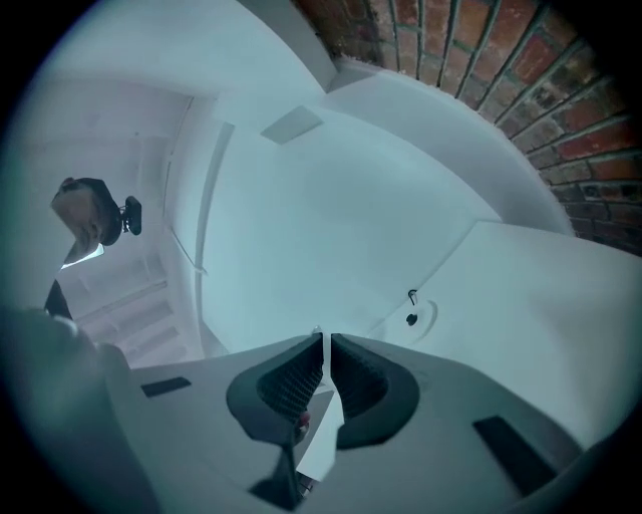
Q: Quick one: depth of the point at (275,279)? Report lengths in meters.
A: 0.796 meters
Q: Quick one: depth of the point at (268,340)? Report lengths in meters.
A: 1.004 meters
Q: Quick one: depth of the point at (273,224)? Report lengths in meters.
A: 0.707 meters
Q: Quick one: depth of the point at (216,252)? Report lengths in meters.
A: 0.990 meters
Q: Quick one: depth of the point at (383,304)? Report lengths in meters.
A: 0.592 meters
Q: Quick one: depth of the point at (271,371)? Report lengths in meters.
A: 0.058 meters
